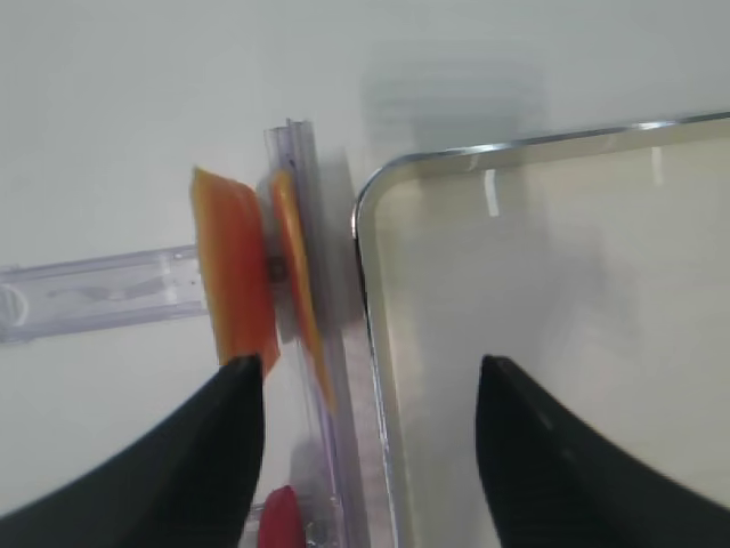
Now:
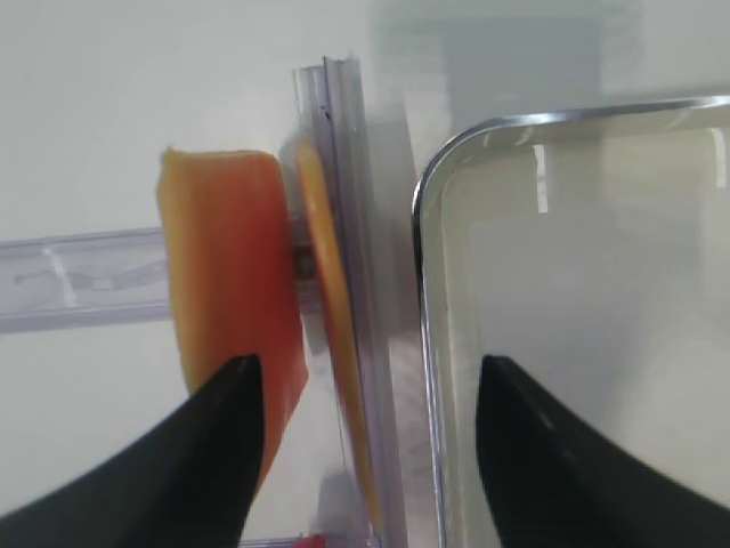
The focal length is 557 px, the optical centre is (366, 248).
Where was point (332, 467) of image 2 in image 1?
[300, 437]
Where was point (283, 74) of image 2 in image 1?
[257, 133]
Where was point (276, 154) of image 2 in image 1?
[254, 189]
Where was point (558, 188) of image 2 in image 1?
[457, 208]
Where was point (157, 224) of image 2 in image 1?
[163, 246]
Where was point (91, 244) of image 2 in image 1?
[110, 264]
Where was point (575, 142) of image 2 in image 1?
[465, 175]
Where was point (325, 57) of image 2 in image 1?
[289, 119]
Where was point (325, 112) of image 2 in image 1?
[289, 159]
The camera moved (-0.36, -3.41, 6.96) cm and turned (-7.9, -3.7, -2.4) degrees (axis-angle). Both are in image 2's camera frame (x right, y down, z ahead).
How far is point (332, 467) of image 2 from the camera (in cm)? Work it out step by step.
Match in image 1: (300, 437)
Lens distortion: small
Without the rotation = (300, 437) rotated by (7.9, 3.7, 2.4) degrees = (332, 352)
Shift in y = 352 − 467 = -115 px
Pixels from centre = 352 − 248 = 104 px
Depth = (focal length × move down − pixels from centre × move ahead) / shift = (557 × (-3.41) − 104 × 6.96) / (-115) = (-1899.37 − 723.84) / (-115) = -2623.21 / (-115) = 22.8 cm
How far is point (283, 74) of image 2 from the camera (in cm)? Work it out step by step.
Match in image 1: (257, 133)
Lens distortion: small
Without the rotation = (257, 133) rotated by (7.9, 3.7, 2.4) degrees = (297, 48)
Shift in y = 48 − 74 = -26 px
Pixels from centre = 48 − 248 = -200 px
Depth = (focal length × move down − pixels from centre × move ahead) / shift = (557 × (-3.41) − (-200) × 6.96) / (-26) = (-1899.37 − (-1392)) / (-26) = -507.37 / (-26) = 19.5 cm
